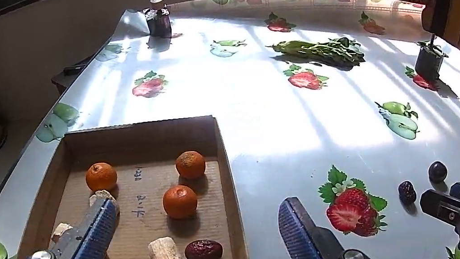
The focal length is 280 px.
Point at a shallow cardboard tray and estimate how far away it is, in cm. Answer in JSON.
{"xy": [230, 184], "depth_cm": 25.3}
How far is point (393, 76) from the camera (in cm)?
42.1
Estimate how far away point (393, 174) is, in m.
0.264
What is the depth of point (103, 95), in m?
0.469
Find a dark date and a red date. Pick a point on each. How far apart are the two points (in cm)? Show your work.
Dark date: at (406, 191), depth ≈ 22.9 cm
Red date: at (203, 251), depth ≈ 21.6 cm
Gap in the image plane ≈ 22.2 cm
Depth gap = 22.9 - 21.6 = 1.3 cm
Straight-line distance = sqrt(gap in the image plane^2 + depth gap^2) = sqrt(22.2^2 + 1.3^2) = 22.2 cm
